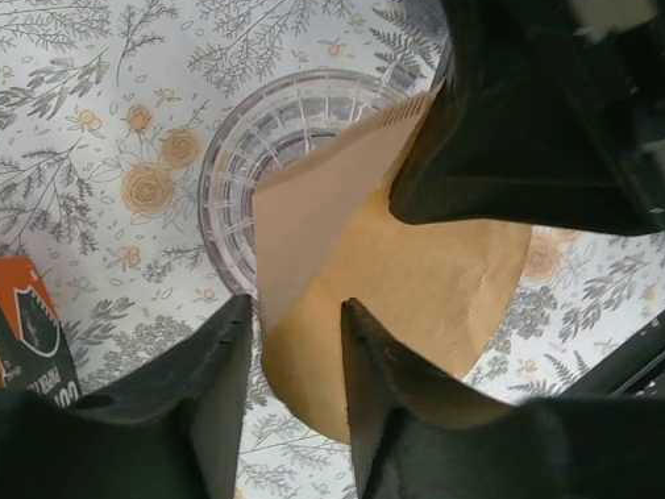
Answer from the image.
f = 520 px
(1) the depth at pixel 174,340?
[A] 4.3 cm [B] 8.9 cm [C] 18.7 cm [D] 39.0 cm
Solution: [D]
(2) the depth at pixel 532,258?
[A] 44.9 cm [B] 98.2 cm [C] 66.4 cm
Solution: [A]
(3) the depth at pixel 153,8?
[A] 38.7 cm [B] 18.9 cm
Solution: [A]
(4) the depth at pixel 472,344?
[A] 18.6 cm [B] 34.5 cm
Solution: [A]
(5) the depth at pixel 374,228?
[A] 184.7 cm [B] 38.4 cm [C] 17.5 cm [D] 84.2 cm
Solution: [C]
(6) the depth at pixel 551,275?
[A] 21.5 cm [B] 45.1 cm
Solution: [B]
